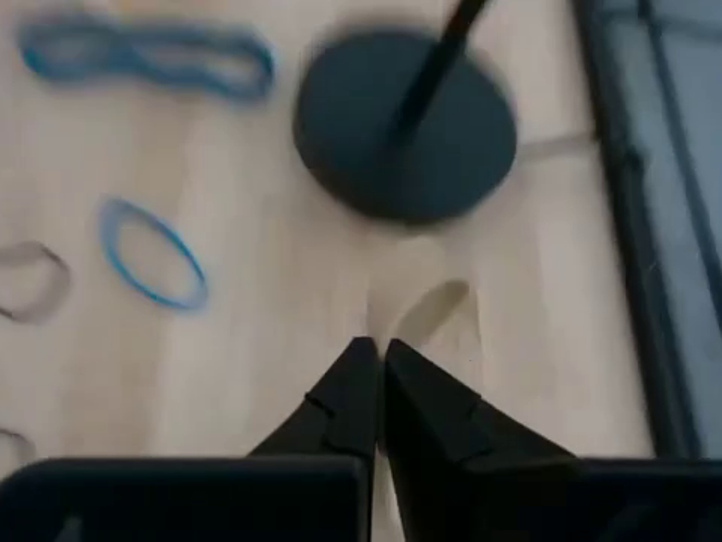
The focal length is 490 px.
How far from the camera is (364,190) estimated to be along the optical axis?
0.288 m

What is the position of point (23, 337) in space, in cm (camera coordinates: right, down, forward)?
(-17.3, 3.4, 23.6)

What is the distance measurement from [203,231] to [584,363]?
250 millimetres

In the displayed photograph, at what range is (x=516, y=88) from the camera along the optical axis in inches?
15.06

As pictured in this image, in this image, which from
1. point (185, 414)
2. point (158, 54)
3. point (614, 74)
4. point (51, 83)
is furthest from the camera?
point (614, 74)

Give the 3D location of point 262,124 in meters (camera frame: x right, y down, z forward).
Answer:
(-0.065, -0.096, 0.314)

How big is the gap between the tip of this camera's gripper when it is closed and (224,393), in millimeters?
169

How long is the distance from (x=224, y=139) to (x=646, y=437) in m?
0.322

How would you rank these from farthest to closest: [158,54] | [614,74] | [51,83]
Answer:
[614,74], [158,54], [51,83]

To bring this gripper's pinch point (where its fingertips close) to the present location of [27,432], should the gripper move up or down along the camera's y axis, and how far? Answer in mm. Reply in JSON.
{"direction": "down", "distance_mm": 59}

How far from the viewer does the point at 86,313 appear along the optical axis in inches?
9.75

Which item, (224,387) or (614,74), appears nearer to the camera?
(224,387)

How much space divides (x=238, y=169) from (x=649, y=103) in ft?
1.173

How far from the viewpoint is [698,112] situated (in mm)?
520

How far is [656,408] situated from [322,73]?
0.297 m

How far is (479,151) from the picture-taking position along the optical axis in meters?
0.318

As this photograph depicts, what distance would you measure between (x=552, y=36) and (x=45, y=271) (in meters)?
0.414

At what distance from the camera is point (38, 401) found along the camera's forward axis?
228mm

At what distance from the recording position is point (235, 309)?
0.270 meters

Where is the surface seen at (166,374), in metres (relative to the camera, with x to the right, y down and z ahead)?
(-0.103, 0.054, 0.249)

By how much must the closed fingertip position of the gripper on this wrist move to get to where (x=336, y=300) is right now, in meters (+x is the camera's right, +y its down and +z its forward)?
(-0.018, -0.002, 0.178)

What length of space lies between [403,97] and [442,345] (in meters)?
0.158

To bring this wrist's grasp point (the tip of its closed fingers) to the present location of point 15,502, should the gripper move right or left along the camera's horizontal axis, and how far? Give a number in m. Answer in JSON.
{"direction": "left", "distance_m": 0.028}

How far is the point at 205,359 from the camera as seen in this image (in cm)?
25.7

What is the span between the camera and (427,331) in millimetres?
296

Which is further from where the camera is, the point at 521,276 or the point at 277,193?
the point at 521,276
